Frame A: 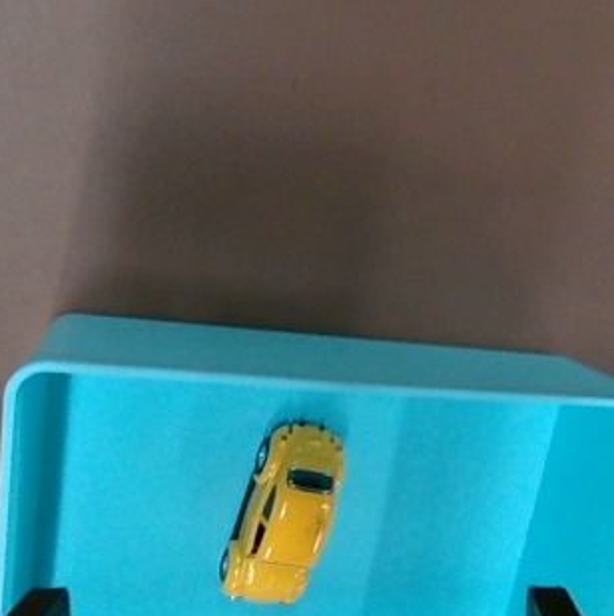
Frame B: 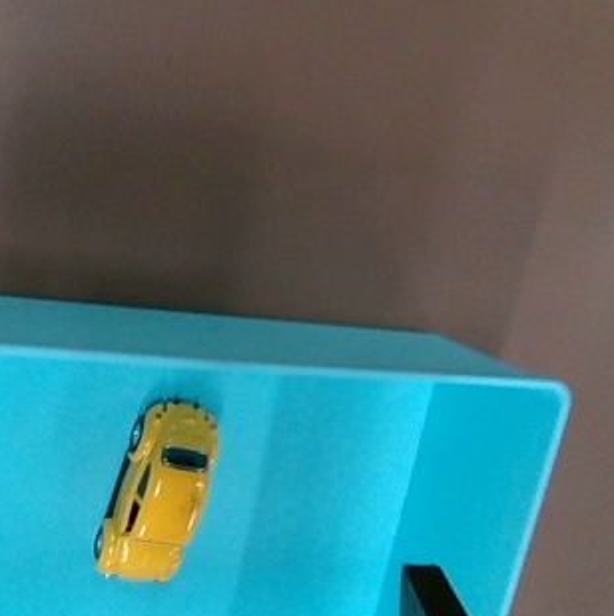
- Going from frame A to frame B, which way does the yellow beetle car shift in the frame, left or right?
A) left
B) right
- A
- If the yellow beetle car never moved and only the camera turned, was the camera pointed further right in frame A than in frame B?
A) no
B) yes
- A
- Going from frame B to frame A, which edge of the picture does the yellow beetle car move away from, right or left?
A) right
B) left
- B
